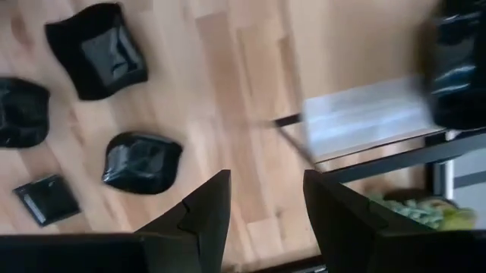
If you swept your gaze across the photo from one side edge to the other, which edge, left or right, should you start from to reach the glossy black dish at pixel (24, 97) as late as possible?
right
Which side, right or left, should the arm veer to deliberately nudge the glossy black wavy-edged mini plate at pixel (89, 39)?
left
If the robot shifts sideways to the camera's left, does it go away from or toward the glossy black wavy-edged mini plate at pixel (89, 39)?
toward
